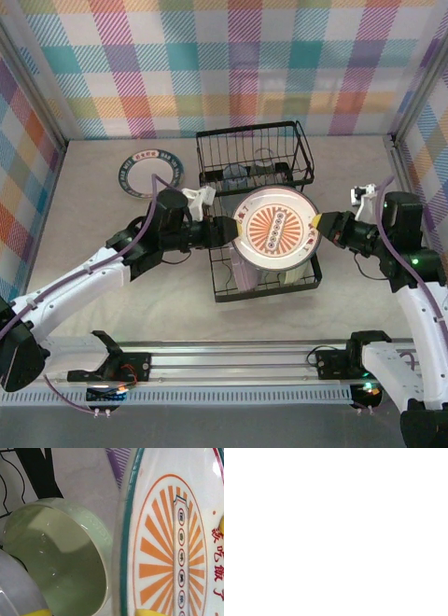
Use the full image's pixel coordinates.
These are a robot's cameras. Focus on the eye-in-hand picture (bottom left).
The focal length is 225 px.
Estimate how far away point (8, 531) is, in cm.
27.8
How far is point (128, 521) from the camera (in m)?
0.081
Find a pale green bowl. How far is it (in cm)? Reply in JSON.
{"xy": [60, 564], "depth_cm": 31.9}
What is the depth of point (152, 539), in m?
0.118
